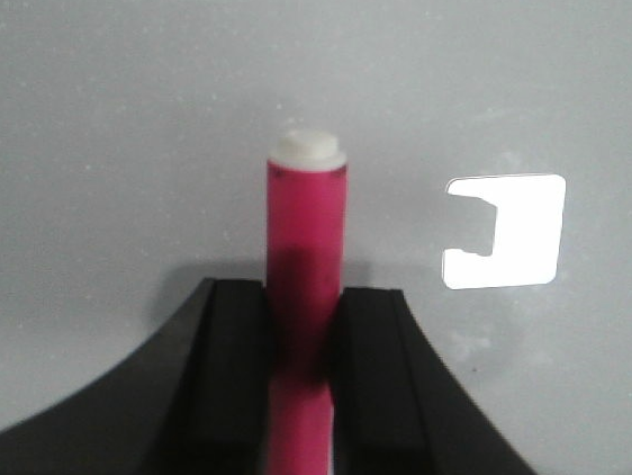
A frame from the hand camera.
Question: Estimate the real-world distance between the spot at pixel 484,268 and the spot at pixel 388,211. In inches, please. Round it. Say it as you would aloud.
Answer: one inch

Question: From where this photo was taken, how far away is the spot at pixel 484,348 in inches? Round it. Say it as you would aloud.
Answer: five inches

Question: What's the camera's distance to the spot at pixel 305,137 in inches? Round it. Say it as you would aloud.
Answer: four inches

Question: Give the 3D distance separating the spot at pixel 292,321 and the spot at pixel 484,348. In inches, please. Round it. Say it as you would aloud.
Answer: two inches

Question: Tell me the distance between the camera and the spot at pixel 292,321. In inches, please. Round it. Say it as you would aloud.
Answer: four inches

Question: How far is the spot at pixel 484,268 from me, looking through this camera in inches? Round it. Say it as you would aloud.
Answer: five inches

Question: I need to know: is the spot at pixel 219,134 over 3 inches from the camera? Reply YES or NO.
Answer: YES

